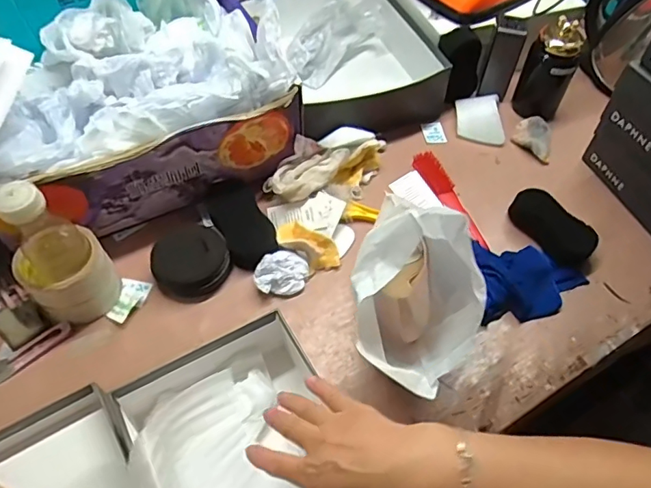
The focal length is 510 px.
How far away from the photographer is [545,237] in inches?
26.61

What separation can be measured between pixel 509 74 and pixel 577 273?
13.95 inches

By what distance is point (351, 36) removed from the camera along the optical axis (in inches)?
34.49

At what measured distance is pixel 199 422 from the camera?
503 mm

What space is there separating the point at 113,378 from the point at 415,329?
1.110 ft

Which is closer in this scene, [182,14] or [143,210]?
[143,210]

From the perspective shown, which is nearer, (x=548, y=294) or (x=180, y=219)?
(x=548, y=294)

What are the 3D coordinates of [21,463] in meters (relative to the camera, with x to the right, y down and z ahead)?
(-0.291, 0.211, 0.517)

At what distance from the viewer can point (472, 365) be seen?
1.944 feet

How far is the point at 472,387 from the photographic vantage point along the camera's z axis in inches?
22.72

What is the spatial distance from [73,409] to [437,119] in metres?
0.643

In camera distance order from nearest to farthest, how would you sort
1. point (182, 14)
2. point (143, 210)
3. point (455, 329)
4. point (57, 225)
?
1. point (455, 329)
2. point (57, 225)
3. point (143, 210)
4. point (182, 14)

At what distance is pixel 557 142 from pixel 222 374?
666 millimetres

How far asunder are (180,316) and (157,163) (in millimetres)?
187

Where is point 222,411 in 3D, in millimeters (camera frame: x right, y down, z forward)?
(-102, 168, 523)

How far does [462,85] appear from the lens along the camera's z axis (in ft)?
2.691

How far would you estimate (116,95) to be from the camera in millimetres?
671

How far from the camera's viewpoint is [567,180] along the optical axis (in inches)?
29.36

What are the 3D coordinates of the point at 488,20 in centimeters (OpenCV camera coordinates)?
(25.7, -35.1, 78.8)

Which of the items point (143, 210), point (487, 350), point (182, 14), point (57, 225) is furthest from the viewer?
point (182, 14)

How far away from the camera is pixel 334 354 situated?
0.607 m

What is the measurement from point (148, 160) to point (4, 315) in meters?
0.246
